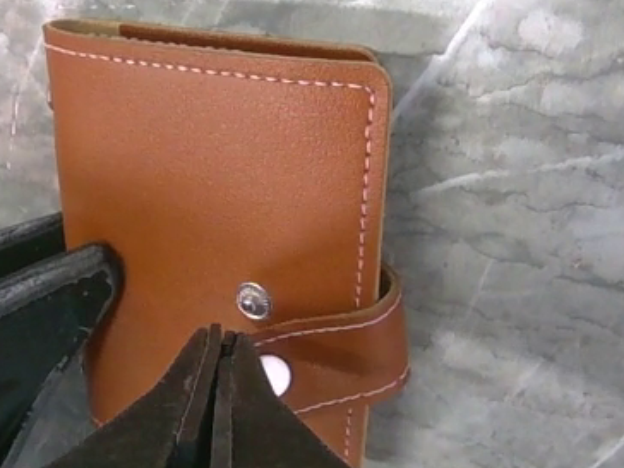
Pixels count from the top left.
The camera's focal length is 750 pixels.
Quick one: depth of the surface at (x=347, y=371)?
I'd say 147mm.
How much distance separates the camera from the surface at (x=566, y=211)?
It's roughly 142mm from the lens.
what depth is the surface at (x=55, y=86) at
Its depth is about 154mm.
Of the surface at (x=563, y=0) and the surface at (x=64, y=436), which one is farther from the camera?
Looks like the surface at (x=64, y=436).
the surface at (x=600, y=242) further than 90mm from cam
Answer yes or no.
Yes
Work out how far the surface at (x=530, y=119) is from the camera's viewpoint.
About 138mm from the camera.
